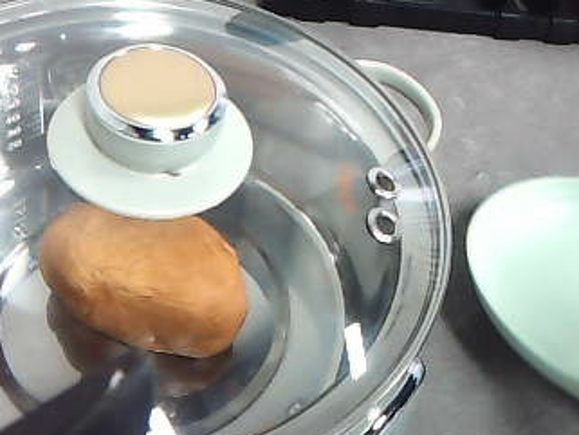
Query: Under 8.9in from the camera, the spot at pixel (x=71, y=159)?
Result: no
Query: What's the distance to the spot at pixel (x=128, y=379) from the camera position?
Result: 4.7in
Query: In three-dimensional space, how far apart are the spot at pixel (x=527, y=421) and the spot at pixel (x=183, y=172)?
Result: 10.4in
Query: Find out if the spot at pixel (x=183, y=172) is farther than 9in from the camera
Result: yes
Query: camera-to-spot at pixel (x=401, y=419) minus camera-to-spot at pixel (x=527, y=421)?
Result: -5.3in
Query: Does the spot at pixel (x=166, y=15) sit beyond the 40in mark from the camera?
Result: no
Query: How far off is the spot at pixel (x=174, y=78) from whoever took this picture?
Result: 11.8in
